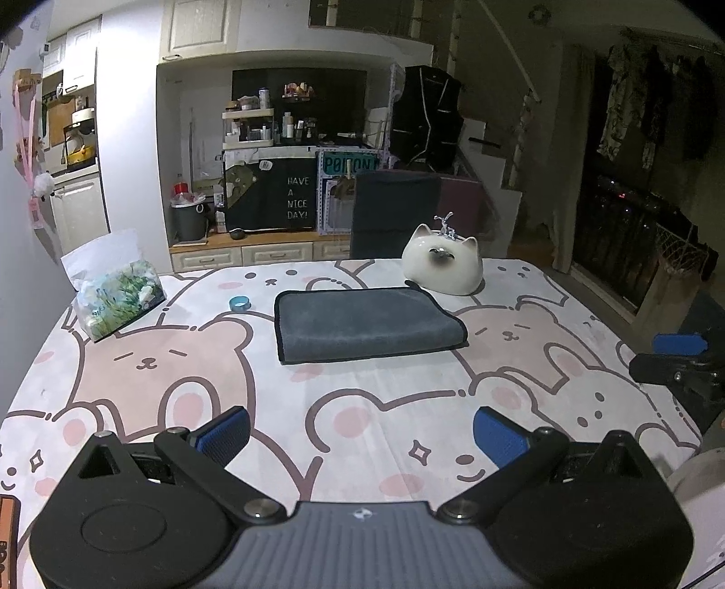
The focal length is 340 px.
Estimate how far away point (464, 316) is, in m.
0.625
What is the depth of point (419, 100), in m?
1.736
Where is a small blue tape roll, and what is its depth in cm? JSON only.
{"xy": [238, 303], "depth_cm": 58.7}
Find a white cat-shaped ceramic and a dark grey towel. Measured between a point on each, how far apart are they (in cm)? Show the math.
White cat-shaped ceramic: at (444, 264), depth ~ 65.5 cm
Dark grey towel: at (318, 325), depth ~ 54.2 cm
Gap in the image plane ~ 26.6 cm
Depth gap = 65.5 - 54.2 = 11.3 cm
Straight-line distance = sqrt(gap in the image plane**2 + depth gap**2) = sqrt(26.6**2 + 11.3**2) = 28.9 cm
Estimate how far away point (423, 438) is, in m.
0.397
